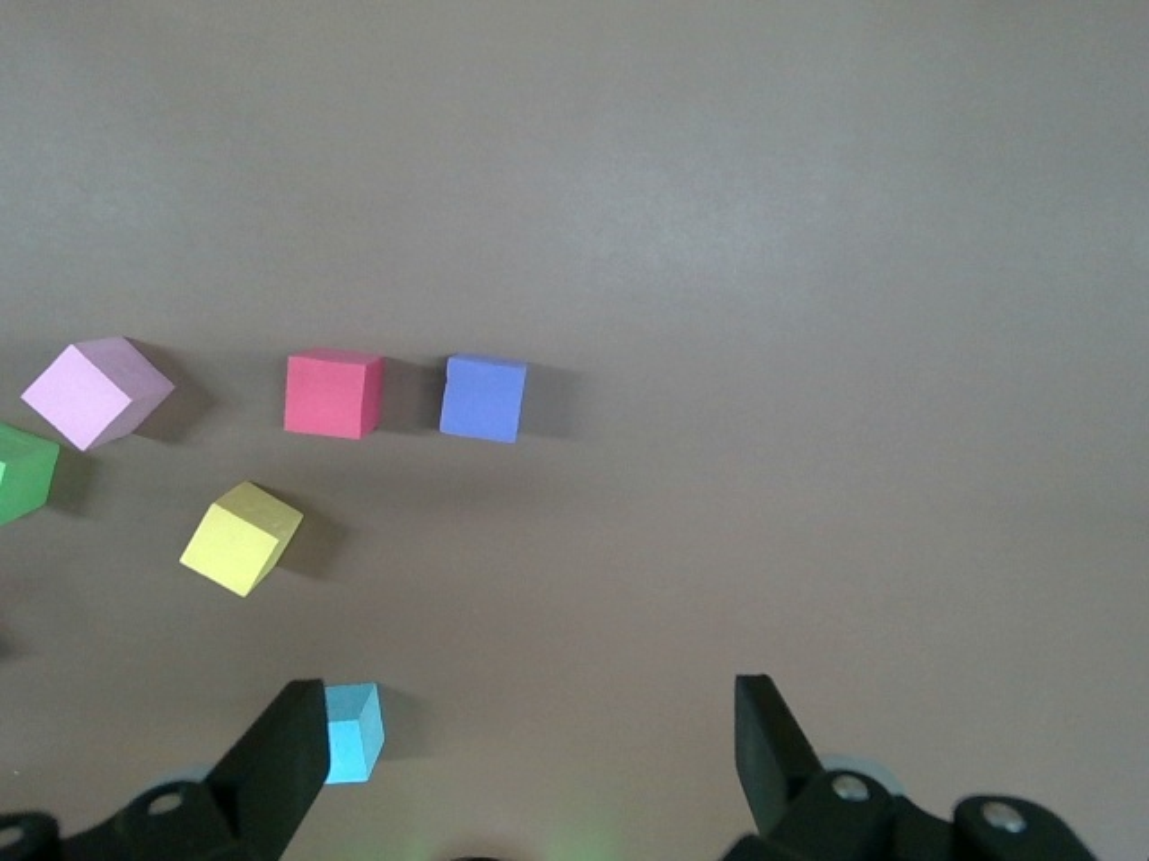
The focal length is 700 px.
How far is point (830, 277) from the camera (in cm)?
57.2
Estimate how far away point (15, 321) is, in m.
0.57
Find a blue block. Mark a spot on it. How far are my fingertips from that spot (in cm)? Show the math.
Where the fingertips would meet: pixel (532, 686), depth ≈ 16.4 cm
Blue block: pixel (352, 730), depth ≈ 59.6 cm
Forward = object depth − fingertip depth = 59.6 − 16.4 = 43.2 cm
Right of the fingertips ≈ -18.4 cm
Down from the fingertips ≈ 19.7 cm
Total distance = √(forward² + right² + down²) = √(43.2² + (-18.4)² + 19.7²) = 50.9 cm
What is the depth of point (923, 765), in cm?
67.4
